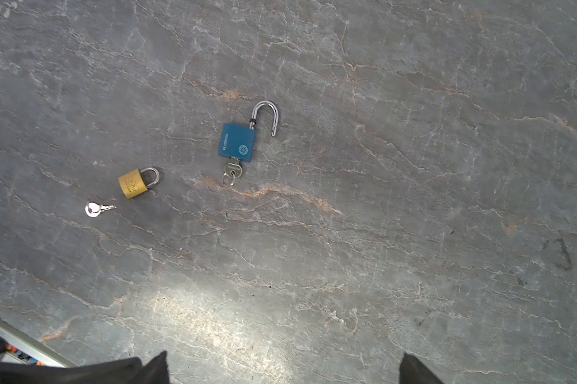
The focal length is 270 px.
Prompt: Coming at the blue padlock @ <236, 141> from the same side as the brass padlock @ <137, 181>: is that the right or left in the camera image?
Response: Left.

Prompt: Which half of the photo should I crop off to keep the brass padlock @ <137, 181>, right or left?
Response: Right.

